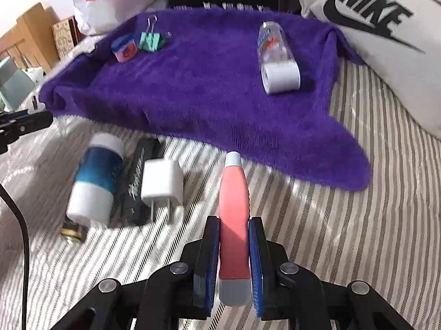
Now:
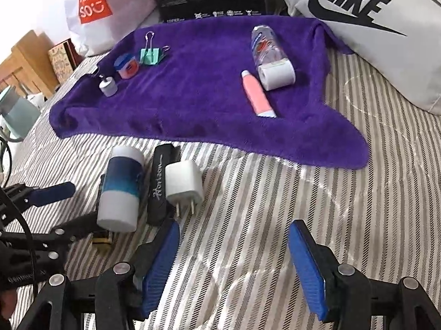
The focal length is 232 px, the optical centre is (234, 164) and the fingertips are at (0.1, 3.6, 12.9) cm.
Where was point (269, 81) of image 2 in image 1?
[271, 82]
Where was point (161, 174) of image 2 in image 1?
[139, 170]
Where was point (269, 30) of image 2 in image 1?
[278, 28]
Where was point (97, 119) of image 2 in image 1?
[85, 101]
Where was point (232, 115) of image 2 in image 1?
[226, 113]
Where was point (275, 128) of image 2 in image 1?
[271, 134]
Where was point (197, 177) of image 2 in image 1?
[178, 178]
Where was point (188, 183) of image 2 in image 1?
[167, 184]
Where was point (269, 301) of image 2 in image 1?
[240, 326]
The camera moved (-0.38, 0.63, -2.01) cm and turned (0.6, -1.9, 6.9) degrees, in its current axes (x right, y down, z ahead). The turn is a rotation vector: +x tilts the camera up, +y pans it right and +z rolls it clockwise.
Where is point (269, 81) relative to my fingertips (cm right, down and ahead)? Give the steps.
Same point in image 1: (271, 82)
Lens distortion: small
With the camera's turn undone = (271, 82) rotated by (-0.6, 1.9, -6.9) degrees = (269, 80)
Shift in y = 80 - 81 = -1 px, too small to triangulate
Estimated depth ≈ 22.2 cm
Right of the camera ≈ 3.6 cm
Down from the camera ≈ -8.4 cm
Offset = (right, down, depth) - fingertips = (3.6, -8.4, 22.2) - (0.1, 3.6, 12.9) = (3.5, -12.0, 9.3) cm
Would closing now pinch that exact spot? no
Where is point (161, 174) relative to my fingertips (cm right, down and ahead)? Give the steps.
Same point in image 1: (139, 170)
Lens distortion: too large to triangulate
Estimated depth ≈ 20.0 cm
Right of the camera ≈ -6.5 cm
Down from the camera ≈ 0.9 cm
Offset = (right, down, depth) - fingertips = (-6.5, 0.9, 20.0) - (0.1, 3.6, 12.9) = (-6.6, -2.7, 7.1) cm
Would closing now pinch that exact spot? no
